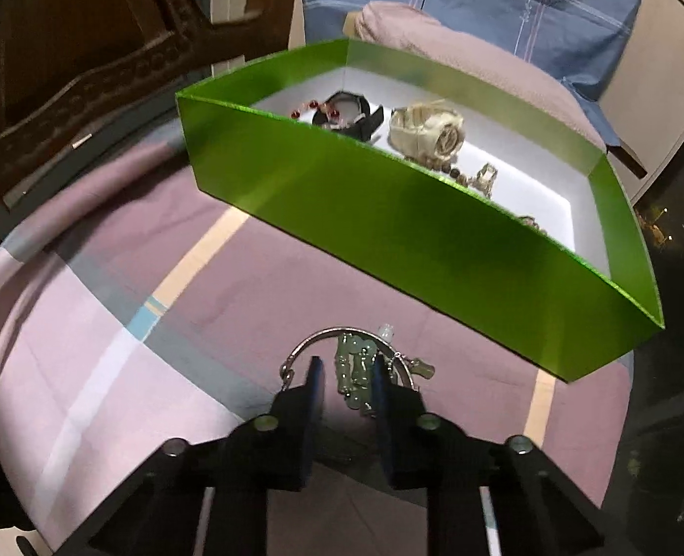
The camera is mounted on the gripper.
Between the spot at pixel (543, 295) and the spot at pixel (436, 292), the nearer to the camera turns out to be the spot at pixel (543, 295).
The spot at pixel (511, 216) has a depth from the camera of 4 in.
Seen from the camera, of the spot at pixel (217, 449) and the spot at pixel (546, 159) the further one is the spot at pixel (546, 159).
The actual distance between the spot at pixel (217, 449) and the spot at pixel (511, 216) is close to 5 in.
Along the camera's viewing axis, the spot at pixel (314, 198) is 5 in out.
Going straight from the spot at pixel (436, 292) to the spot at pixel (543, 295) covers 2 in.
